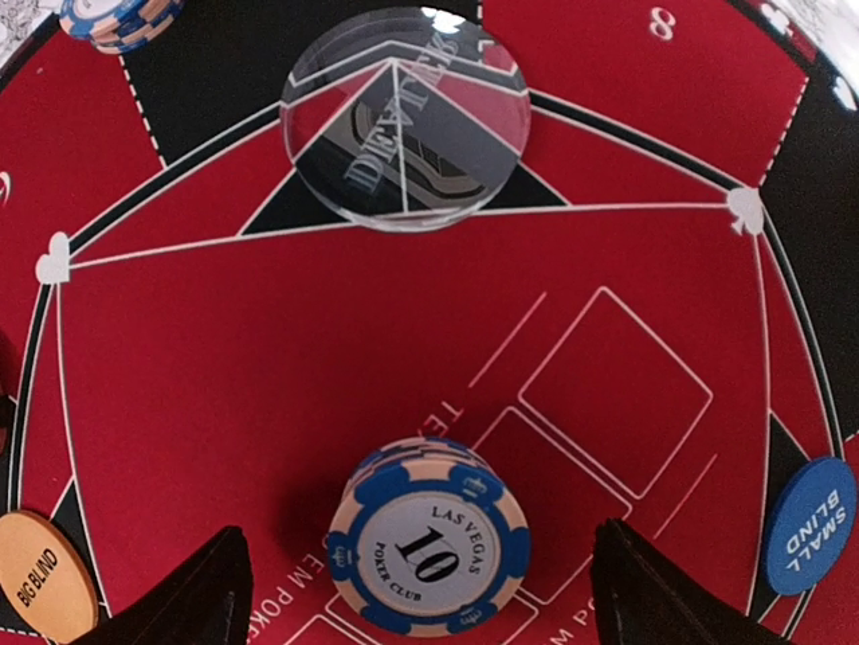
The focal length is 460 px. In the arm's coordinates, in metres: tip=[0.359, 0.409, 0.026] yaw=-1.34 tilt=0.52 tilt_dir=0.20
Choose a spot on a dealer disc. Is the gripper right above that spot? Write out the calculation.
Dealer disc: at (407, 104)
Spot straight below the gripper: (423, 554)
Gap right in the image ≈ -0.002 m
Gap up in the image ≈ 0.104 m
Image right, in the arm's axes = (cos(yaw), sin(yaw)) = (cos(-1.34), sin(-1.34)) = (0.229, -0.973)
Image up, in the arm's axes = (-sin(yaw), cos(yaw)) = (0.973, 0.229)
Move = gap right × image right + gap up × image up = -0.002 × (0.229, -0.973) + 0.104 × (0.973, 0.229) = (0.101, 0.026) m
Goal = tip + move = (0.359, 0.409) + (0.101, 0.026) = (0.460, 0.435) m
Distance to move = √(0.101² + 0.026²) = 0.104 m
Lined up (within 0.02 m)? 0.104 ≥ 0.02, so no
